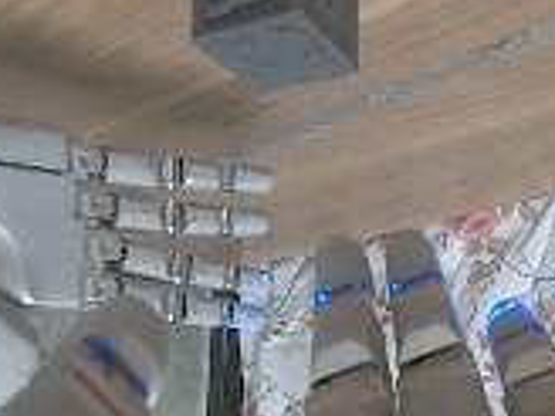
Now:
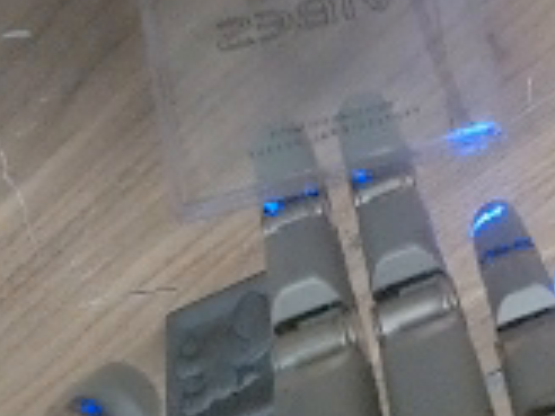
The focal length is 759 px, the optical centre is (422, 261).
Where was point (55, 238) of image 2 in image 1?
out of view
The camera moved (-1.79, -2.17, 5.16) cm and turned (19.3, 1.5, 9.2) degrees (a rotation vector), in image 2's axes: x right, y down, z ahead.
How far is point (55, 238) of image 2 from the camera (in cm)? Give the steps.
Match in image 1: out of view, so can't triangulate
Estimated depth ≈ 25.7 cm
